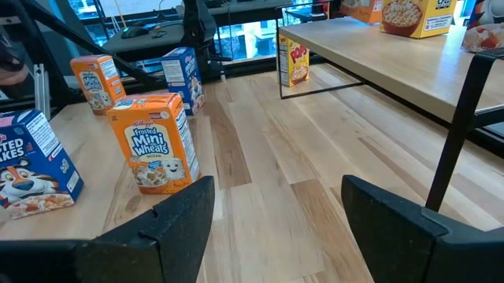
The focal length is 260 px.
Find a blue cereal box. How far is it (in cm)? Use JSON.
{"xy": [41, 181], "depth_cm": 30.3}
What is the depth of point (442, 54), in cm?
24.4
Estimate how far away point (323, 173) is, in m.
0.340
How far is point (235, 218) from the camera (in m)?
0.289
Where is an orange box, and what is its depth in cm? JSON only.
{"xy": [93, 67], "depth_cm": 51.4}
